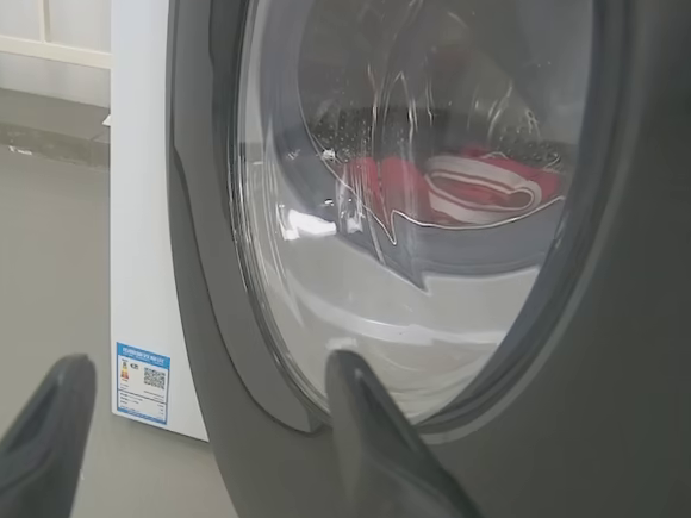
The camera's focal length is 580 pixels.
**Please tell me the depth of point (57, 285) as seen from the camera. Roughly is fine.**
approx. 93 cm

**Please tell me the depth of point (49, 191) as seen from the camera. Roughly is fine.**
approx. 124 cm

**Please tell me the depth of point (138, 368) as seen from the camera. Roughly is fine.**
approx. 65 cm

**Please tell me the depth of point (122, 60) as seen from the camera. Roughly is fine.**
approx. 49 cm

